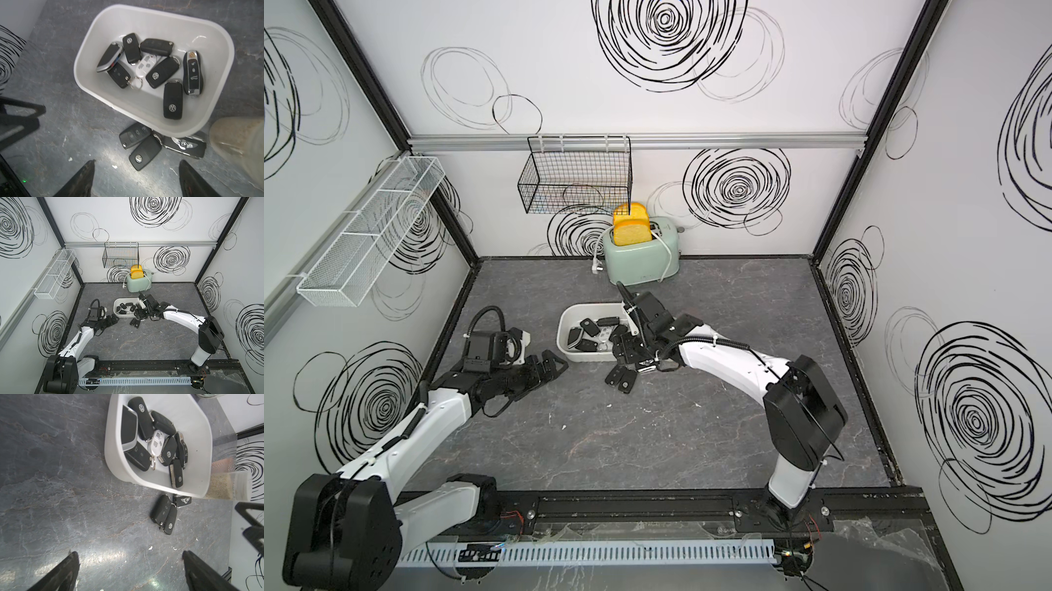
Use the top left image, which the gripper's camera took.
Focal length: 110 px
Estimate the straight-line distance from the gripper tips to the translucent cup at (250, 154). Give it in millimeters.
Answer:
Around 89 millimeters
